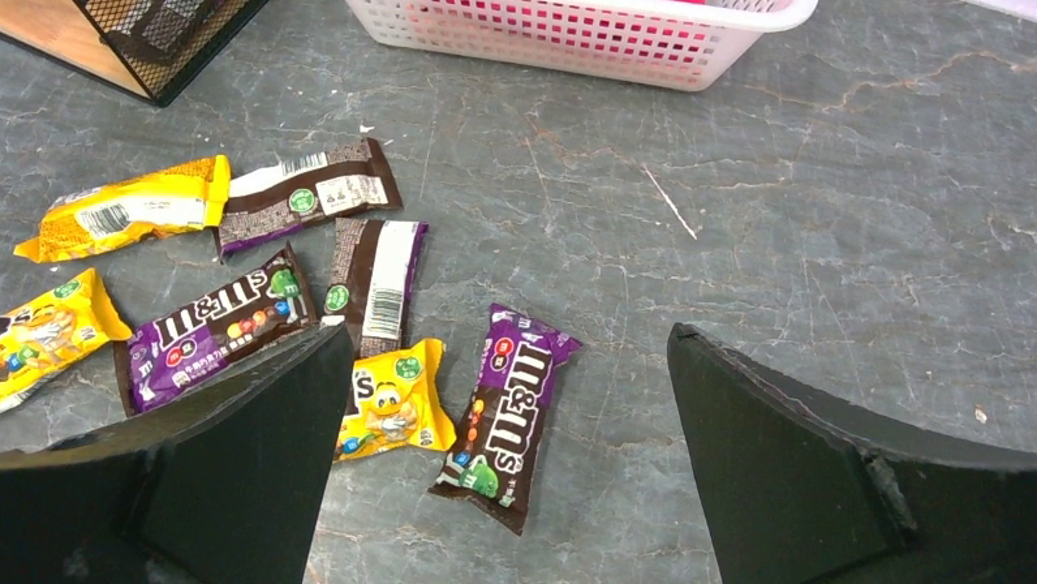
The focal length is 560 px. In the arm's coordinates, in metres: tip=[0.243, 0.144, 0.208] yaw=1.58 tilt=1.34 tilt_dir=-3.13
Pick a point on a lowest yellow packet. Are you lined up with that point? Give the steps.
Lowest yellow packet: at (396, 417)
Where the gripper would land if lowered straight down: (507, 442)
Error right in the image: about -0.062 m
Error up in the image: about 0.015 m
Image right, in the arm's axes = (cos(yaw), sin(yaw)) = (cos(1.58), sin(1.58)) = (-0.009, 1.000)
Image up, in the arm's axes = (-sin(yaw), cos(yaw)) = (-1.000, -0.009)
Move = error right * image right + error up * image up = -0.062 * (-0.009, 1.000) + 0.015 * (-1.000, -0.009) = (-0.014, -0.062) m
New position = tip + move = (0.243, 0.144) + (-0.014, -0.062) = (0.229, 0.082) m
Length of the move = sqrt((-0.014)^2 + (-0.062)^2) = 0.064 m
Lined up (within 0.02 m)? 0.064 >= 0.02, so no
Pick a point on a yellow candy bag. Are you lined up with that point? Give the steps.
Yellow candy bag: at (31, 342)
Where the gripper would land if lowered straight down: (507, 442)
Error right in the image: about -0.274 m
Error up in the image: about 0.054 m
Image right, in the arm's axes = (cos(yaw), sin(yaw)) = (cos(1.58), sin(1.58)) = (-0.009, 1.000)
Image up, in the arm's axes = (-sin(yaw), cos(yaw)) = (-1.000, -0.009)
Move = error right * image right + error up * image up = -0.274 * (-0.009, 1.000) + 0.054 * (-1.000, -0.009) = (-0.052, -0.274) m
New position = tip + move = (0.243, 0.144) + (-0.052, -0.274) = (0.191, -0.130) m
Length of the move = sqrt((-0.052)^2 + (-0.274)^2) = 0.279 m
Lined up (within 0.02 m)? 0.279 >= 0.02, so no
